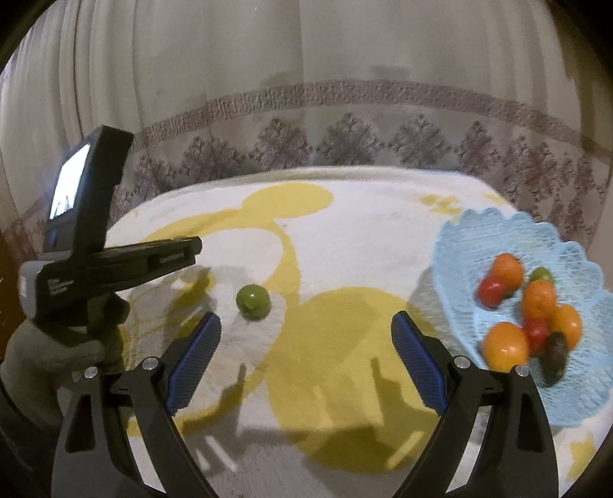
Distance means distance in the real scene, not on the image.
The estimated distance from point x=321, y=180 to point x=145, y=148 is 464mm.
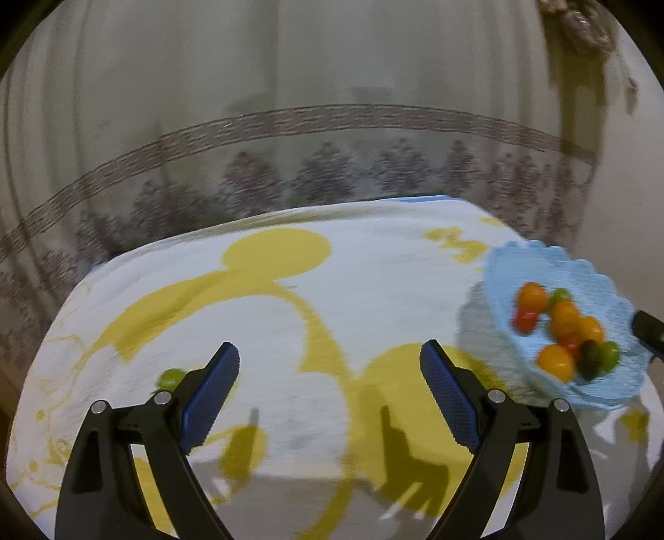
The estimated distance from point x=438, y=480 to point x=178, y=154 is 527mm.
